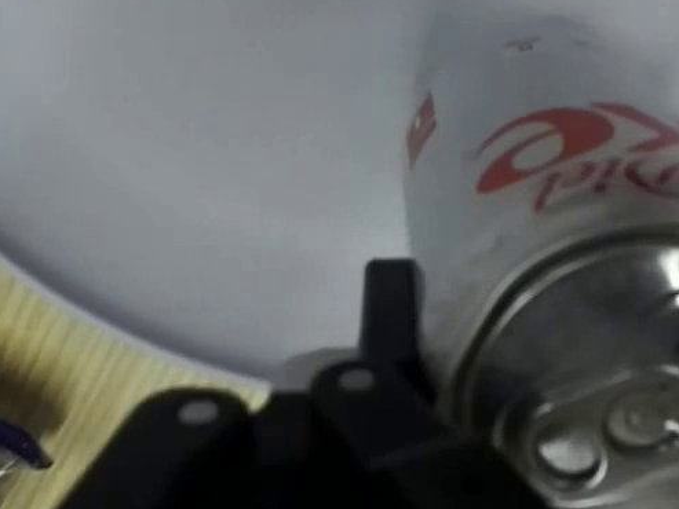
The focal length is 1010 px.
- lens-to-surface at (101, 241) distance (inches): 10
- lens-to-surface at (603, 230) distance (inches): 5
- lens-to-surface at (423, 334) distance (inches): 6
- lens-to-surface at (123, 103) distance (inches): 9
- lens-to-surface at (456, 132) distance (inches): 7
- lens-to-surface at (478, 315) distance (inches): 5
